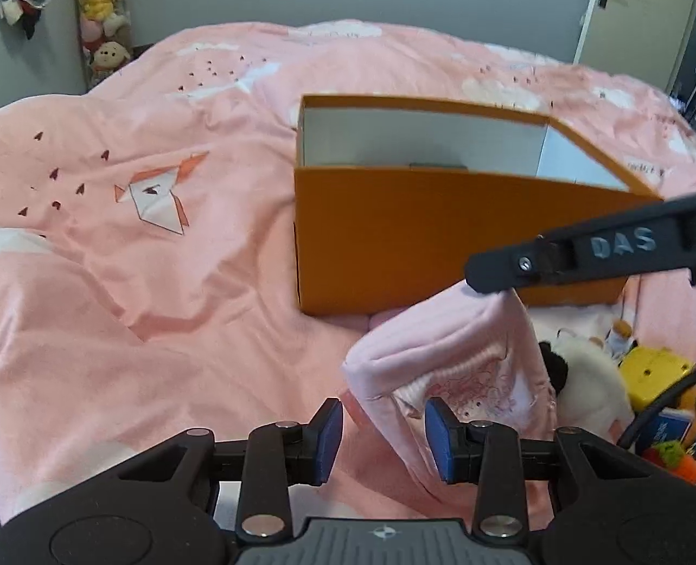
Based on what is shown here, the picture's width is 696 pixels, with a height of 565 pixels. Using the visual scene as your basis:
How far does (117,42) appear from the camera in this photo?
1.50m

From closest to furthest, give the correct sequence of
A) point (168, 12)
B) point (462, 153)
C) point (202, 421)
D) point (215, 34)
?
point (202, 421)
point (462, 153)
point (215, 34)
point (168, 12)

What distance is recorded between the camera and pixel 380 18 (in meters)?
1.70

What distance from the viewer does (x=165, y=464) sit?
80 millimetres

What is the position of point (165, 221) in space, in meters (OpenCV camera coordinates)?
(-0.170, -0.059, 0.349)

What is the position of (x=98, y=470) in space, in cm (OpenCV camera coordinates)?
(-10.4, 7.3, 12.9)

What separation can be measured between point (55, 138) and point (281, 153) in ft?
0.94

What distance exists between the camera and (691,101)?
9.579ft

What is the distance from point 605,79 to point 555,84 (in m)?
0.37

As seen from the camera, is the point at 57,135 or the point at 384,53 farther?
the point at 384,53

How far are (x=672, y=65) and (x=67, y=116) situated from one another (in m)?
2.88

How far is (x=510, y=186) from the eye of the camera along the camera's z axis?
0.24 metres

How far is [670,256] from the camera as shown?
0.08 m

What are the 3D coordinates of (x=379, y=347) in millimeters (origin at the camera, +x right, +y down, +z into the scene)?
(13, 27, 168)

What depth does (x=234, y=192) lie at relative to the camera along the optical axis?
38.7 centimetres

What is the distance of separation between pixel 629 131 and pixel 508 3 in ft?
4.70

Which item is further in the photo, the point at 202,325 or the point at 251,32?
the point at 251,32

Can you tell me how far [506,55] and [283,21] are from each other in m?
1.23

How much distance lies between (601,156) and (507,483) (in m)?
0.39

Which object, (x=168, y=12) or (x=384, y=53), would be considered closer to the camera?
(x=384, y=53)

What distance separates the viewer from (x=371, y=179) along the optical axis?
238 mm

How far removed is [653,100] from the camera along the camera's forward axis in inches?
34.53

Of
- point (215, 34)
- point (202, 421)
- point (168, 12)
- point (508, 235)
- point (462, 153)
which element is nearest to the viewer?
point (202, 421)
